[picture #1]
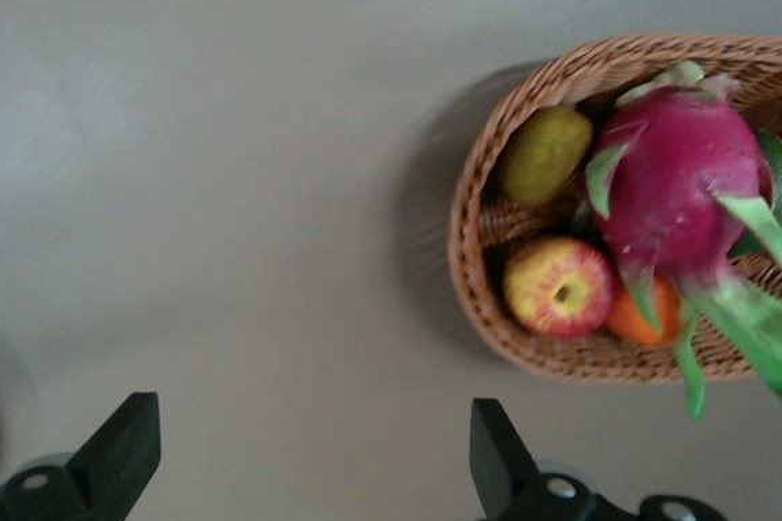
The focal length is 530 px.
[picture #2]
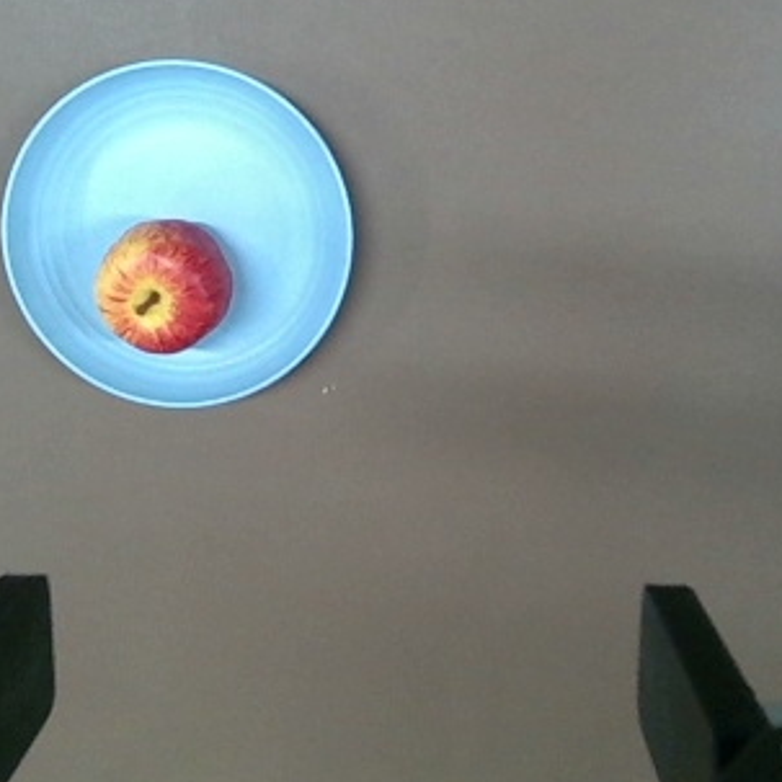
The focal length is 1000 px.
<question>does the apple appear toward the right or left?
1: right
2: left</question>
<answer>2</answer>
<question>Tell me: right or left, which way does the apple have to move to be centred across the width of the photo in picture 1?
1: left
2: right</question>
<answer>1</answer>
